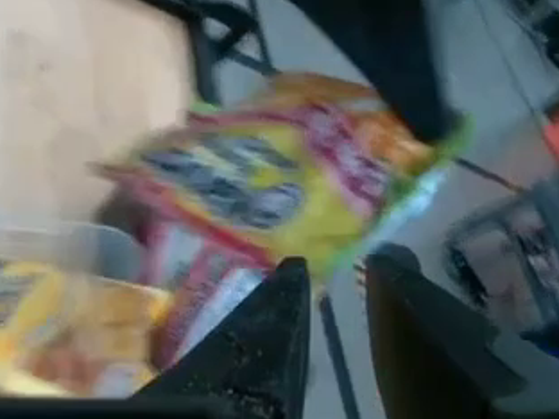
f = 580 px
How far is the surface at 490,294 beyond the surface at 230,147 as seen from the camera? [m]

2.57 m

